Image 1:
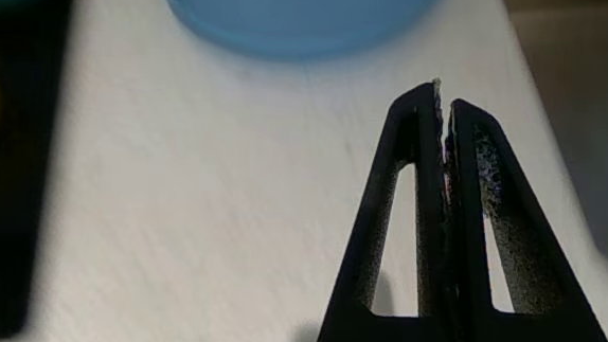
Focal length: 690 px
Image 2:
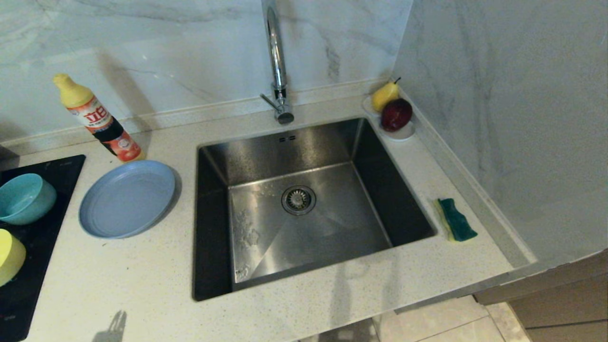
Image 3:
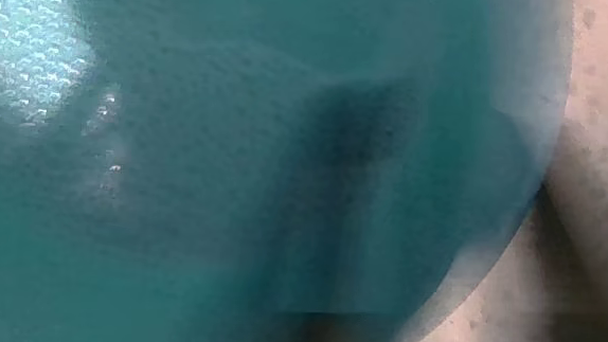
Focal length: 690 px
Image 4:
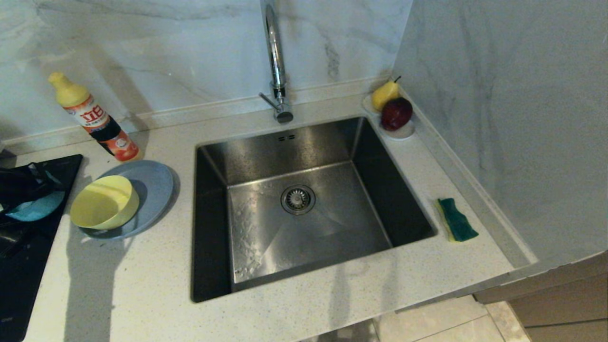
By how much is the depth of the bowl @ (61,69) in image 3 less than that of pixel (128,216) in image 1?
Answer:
241 millimeters
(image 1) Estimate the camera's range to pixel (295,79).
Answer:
434 millimeters
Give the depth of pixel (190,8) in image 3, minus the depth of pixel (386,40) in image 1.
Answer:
-304 millimeters
